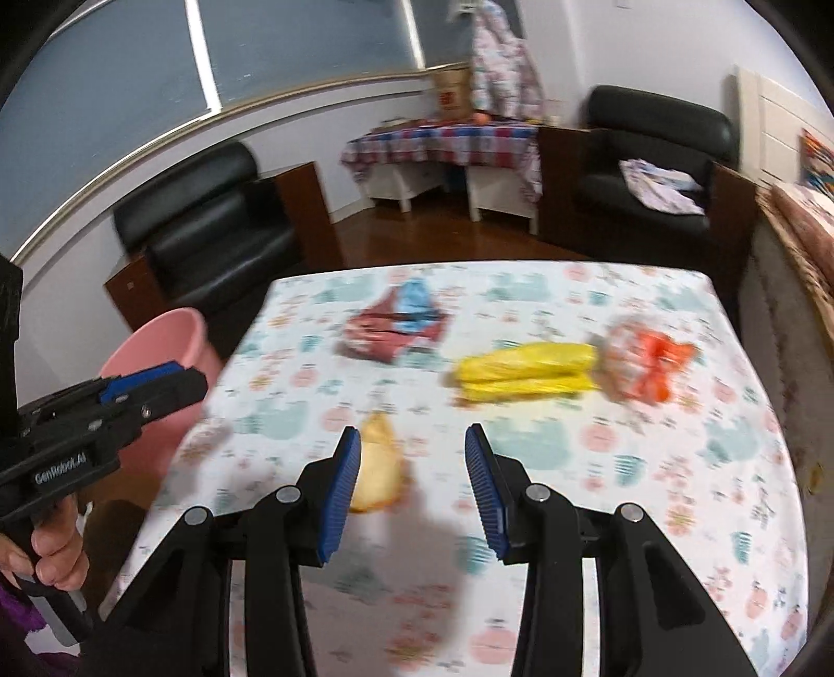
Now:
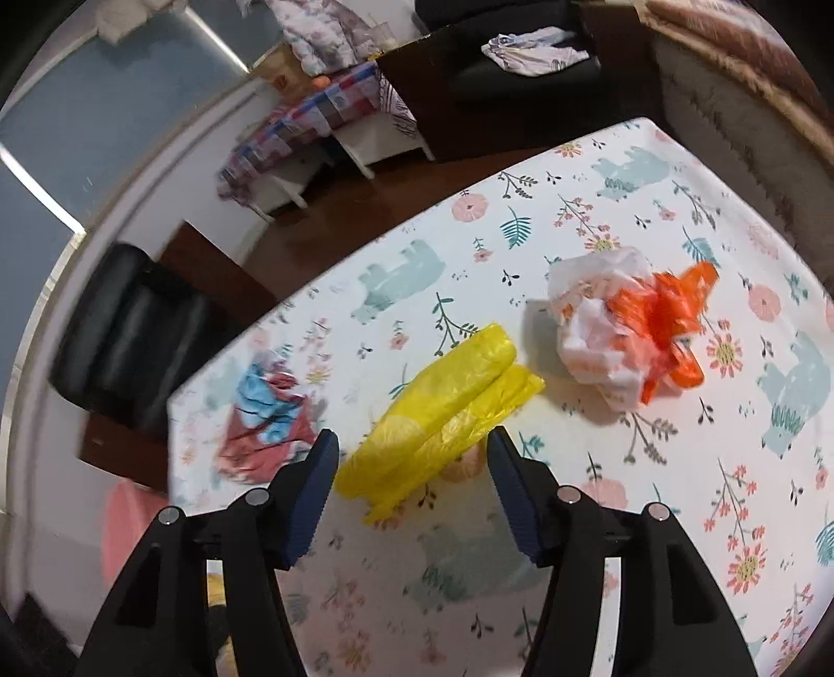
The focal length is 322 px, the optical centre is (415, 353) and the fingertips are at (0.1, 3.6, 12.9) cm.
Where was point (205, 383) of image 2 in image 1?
[328, 281]
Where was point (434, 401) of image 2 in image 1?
[542, 360]
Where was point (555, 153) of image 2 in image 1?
[637, 268]
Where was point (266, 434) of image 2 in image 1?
[399, 324]
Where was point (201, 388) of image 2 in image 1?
[321, 283]
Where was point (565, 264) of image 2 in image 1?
[620, 316]
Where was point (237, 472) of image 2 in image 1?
[363, 337]
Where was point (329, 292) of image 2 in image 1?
[468, 274]
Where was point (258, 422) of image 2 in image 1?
[404, 313]
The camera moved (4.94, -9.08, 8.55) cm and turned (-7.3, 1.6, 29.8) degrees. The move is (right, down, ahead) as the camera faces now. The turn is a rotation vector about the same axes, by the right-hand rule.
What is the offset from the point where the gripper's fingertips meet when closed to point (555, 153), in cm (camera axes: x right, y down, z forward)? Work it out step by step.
Match in image 1: (637, 268)
Lens distortion: too large to triangulate
Depth by eye ≈ 17.5 cm
Right of the camera ≈ 9.7 cm
Down from the camera ≈ -13.9 cm
Offset = (right, down, depth) − fingertips = (9.7, -13.9, 17.5) − (0.1, 3.6, 12.9) = (9.6, -17.5, 4.6) cm
Between the fingers? no
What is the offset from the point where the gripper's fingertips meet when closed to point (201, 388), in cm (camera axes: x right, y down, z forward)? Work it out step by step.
Match in image 1: (321, 283)
Lens distortion: too large to triangulate
Depth by eye ≈ 25.8 cm
Right of the camera ≈ -20.5 cm
Down from the camera ≈ 3.4 cm
Offset = (right, down, depth) − fingertips = (-20.5, 3.4, 25.8) − (0.1, 3.6, 12.9) = (-20.6, -0.2, 12.9) cm
Between the fingers? no
